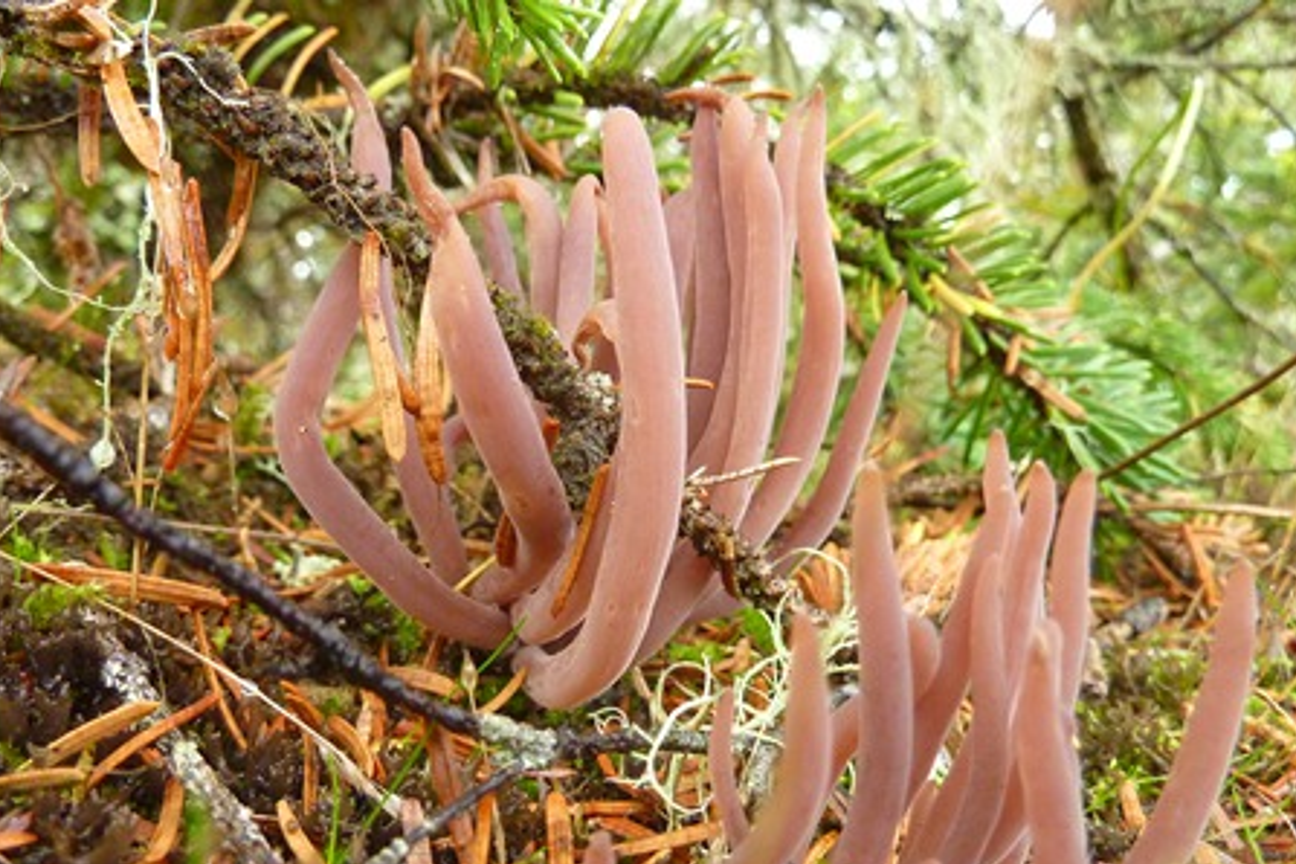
measured depth of pixel column 100, row 653 = 6.5 in
measured depth of the brown pine needle located at column 381, row 352 = 6.5 in
measured depth of the curved fungal finger located at column 636, row 439 = 6.0 in
measured depth of the thin branch located at column 1224, row 404 = 8.1 in
